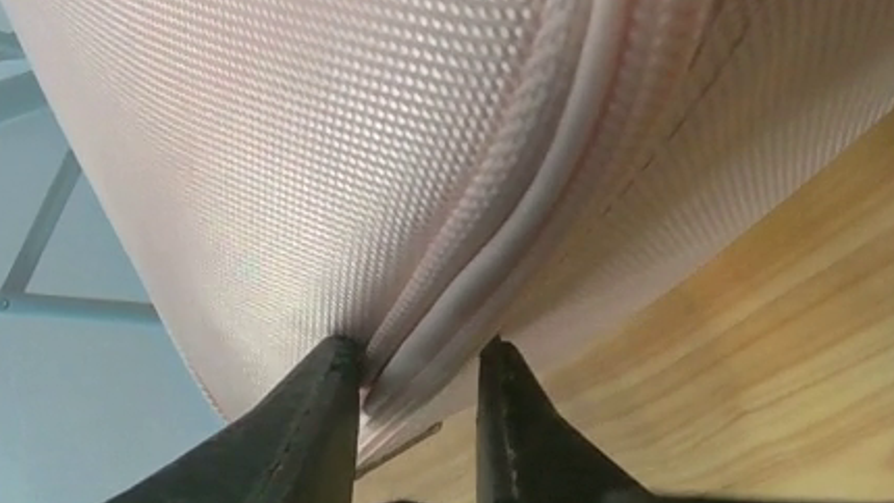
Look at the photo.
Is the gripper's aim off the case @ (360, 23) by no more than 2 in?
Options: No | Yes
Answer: No
